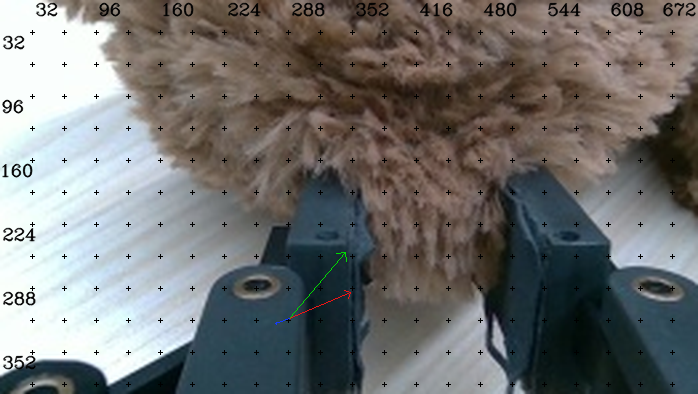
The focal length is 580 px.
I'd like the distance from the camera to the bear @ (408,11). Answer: 80 mm.
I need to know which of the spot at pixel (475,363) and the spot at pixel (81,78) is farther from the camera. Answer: The spot at pixel (81,78).
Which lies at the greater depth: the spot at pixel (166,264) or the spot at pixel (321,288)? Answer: The spot at pixel (166,264).
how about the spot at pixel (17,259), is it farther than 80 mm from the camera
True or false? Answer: True.
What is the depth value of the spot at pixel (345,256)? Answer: 75 mm.
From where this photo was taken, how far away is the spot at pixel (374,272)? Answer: 92 mm.
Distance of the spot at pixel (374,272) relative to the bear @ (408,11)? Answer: 40 mm.
